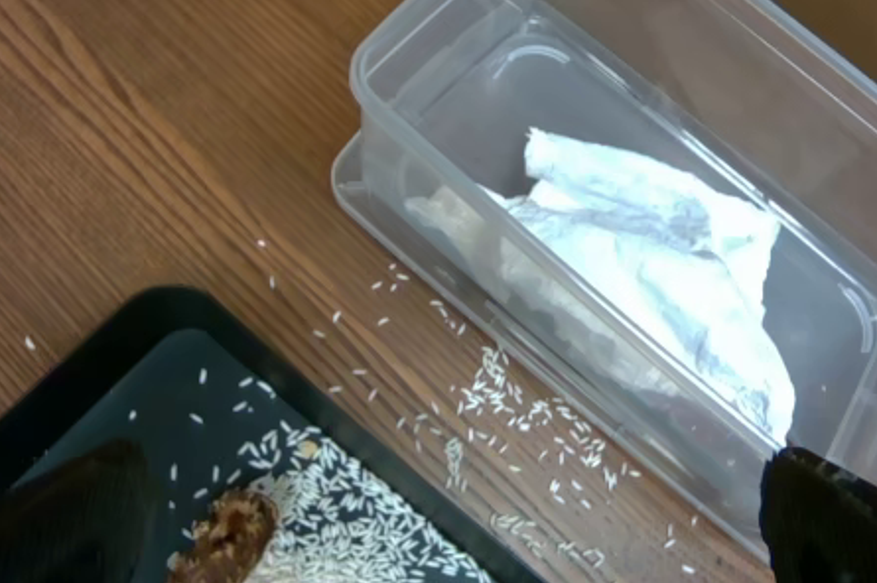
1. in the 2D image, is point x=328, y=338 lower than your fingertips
No.
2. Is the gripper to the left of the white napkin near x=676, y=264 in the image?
Yes.
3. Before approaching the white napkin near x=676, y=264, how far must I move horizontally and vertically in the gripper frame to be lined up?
The gripper should go 100 mm to the right and 66 mm down.
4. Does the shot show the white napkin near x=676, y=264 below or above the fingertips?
In the shot, the white napkin near x=676, y=264 is above the fingertips.
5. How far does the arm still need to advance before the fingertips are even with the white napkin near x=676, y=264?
I'd say 192 mm.
